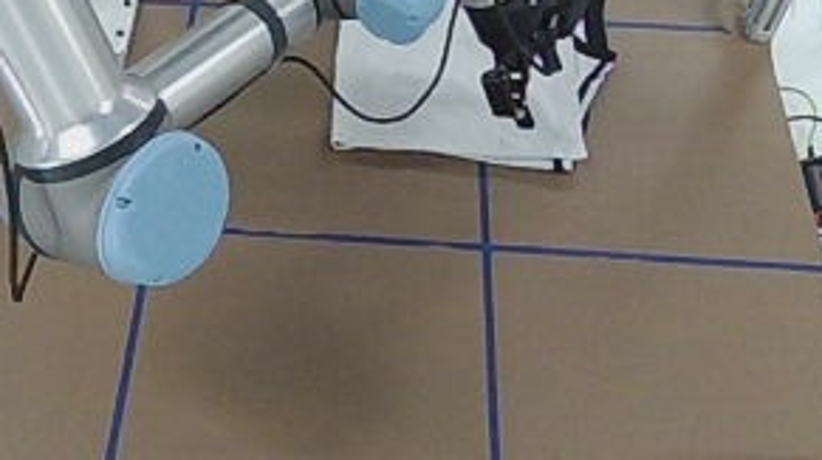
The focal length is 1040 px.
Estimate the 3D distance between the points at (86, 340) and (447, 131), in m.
0.52
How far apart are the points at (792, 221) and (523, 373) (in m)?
0.41
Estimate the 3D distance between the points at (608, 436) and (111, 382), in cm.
53.3
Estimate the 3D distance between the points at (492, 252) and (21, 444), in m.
0.58
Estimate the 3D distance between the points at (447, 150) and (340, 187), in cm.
14.6
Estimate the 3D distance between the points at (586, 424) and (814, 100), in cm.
71.2
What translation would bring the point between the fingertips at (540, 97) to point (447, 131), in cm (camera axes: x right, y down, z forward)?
-9.6, 2.8, 9.4
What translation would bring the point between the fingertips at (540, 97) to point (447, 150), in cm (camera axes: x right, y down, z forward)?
-9.8, 5.5, 8.1
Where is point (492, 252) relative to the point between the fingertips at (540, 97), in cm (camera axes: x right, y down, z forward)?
-5.6, 18.3, 0.5
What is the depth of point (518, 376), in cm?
114.0
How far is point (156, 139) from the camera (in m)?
0.75
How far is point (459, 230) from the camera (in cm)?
125.7
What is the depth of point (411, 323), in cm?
118.0
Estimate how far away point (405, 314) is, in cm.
118.5
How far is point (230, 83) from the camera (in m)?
1.00
